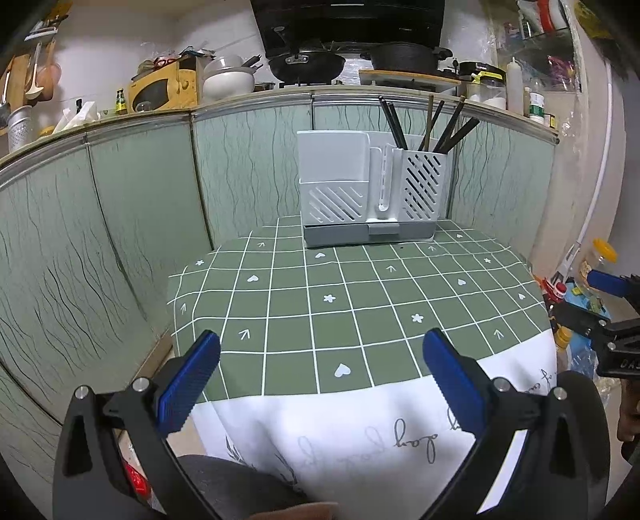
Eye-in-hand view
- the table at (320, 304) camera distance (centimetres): 29
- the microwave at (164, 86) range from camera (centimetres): 73
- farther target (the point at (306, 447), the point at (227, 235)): point at (227, 235)
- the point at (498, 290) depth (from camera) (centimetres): 30
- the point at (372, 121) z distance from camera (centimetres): 63
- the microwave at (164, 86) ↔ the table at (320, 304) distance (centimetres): 121
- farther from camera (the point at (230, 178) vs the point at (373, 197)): point at (230, 178)
